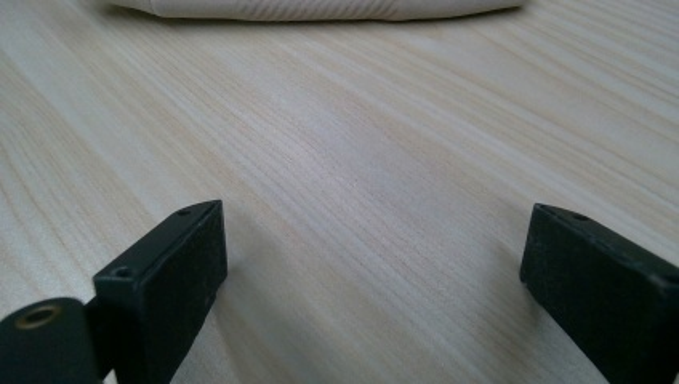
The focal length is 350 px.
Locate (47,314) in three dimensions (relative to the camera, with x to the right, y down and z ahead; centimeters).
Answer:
(-4.6, 1.9, 5.4)

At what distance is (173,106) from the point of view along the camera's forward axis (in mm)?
133

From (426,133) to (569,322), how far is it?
0.07m

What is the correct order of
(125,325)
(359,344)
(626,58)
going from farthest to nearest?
(626,58), (359,344), (125,325)

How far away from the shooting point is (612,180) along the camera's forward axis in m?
0.12

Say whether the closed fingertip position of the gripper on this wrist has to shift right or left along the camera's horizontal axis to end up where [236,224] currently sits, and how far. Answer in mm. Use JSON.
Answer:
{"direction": "left", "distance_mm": 41}

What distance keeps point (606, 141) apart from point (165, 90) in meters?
0.17

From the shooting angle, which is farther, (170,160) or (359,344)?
(170,160)

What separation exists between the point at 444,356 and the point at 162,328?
2.81 inches

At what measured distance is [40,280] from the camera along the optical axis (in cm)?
10.2

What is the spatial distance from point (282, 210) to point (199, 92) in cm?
6.3

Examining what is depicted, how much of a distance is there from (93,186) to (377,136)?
99mm

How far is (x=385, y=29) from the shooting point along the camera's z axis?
153 mm

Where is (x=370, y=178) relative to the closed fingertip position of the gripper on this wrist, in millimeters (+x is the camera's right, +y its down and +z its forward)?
(2, -11, 7)

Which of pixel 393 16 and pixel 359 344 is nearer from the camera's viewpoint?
pixel 359 344

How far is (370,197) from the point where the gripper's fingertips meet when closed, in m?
0.006

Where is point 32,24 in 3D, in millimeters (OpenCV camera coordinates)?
(-138, -75, 156)

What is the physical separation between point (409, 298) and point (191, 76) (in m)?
0.12

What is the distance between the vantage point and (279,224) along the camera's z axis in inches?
4.34

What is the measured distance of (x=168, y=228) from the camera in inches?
2.81

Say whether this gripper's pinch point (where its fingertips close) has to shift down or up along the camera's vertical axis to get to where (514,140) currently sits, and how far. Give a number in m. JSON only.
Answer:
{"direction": "up", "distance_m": 0.025}

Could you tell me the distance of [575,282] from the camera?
0.07 metres

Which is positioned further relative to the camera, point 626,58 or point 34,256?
point 626,58

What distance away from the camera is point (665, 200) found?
115 millimetres

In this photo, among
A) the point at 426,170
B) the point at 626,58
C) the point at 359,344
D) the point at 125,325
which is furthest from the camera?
the point at 626,58

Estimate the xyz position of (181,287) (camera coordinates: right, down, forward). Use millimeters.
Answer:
(-30, 19, 67)

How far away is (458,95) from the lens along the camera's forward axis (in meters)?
0.14
